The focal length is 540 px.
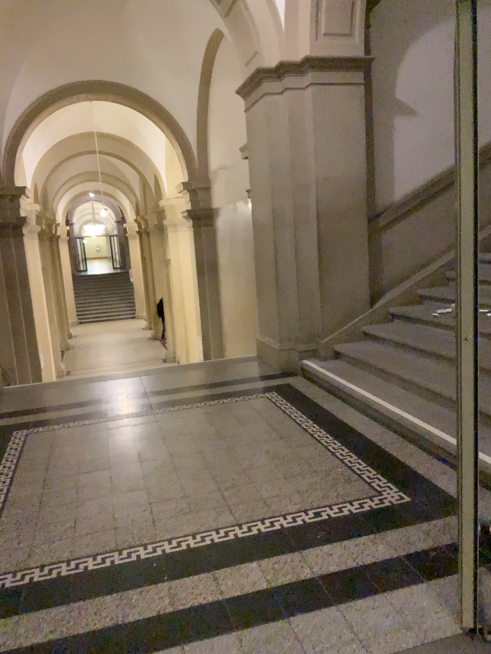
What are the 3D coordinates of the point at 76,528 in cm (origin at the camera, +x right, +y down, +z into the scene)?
(-86, 108, 280)

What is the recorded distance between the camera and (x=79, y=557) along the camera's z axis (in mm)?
2543

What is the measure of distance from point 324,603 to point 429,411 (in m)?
2.00

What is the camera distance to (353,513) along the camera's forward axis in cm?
278

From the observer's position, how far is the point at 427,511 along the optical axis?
109 inches

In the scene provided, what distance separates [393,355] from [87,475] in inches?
109

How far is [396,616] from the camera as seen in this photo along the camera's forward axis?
203cm

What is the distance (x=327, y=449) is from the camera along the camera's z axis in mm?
3604

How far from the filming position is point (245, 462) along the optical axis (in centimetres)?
349

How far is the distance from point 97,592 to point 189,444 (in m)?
1.61

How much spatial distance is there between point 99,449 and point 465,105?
319 centimetres

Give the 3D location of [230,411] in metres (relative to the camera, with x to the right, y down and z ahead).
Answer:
(-0.12, 0.76, 4.51)

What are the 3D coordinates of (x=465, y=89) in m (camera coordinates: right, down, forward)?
(0.67, -0.70, 1.65)

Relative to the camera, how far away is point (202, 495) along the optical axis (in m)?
3.07

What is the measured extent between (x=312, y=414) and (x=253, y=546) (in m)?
1.88

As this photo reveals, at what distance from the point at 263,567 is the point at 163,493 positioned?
943mm

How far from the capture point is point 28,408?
16.1 ft

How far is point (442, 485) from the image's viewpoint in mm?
2857

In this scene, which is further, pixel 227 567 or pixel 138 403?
pixel 138 403
